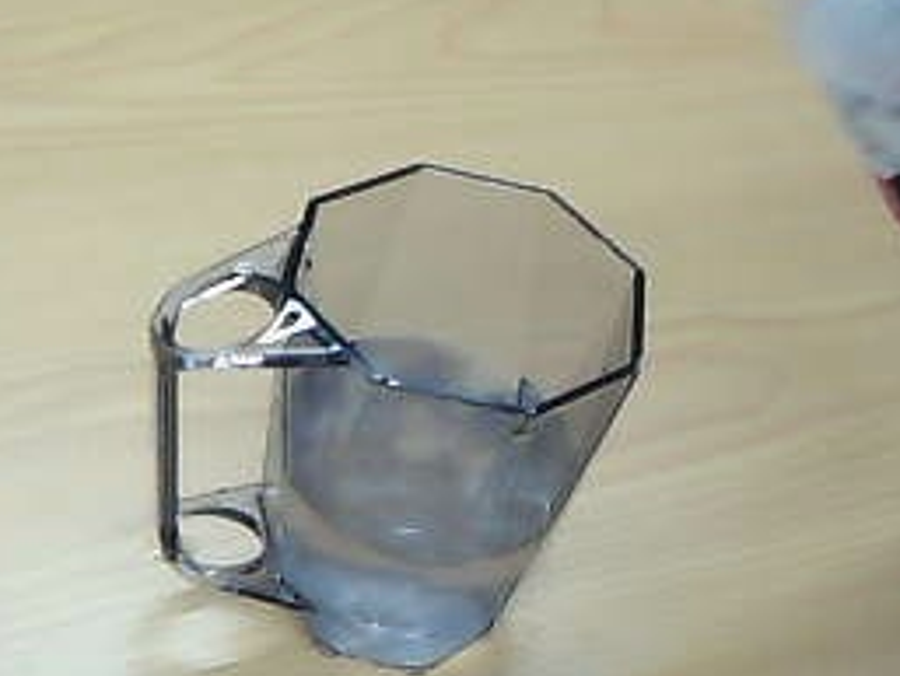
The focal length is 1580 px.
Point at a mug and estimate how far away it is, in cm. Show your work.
Pixel: (453, 334)
Opposite edges: (256, 598), (486, 177)
Size in pixels = sqrt((486 - 256)**2 + (598 - 177)**2) = 480 px
Physical size ~ 11.8 cm
Distance from the camera = focal length * physical size / size in pixels = 1580 * 11.8 / 480 = 38.8 cm
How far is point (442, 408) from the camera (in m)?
0.326
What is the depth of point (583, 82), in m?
0.599
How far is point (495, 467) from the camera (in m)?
0.342
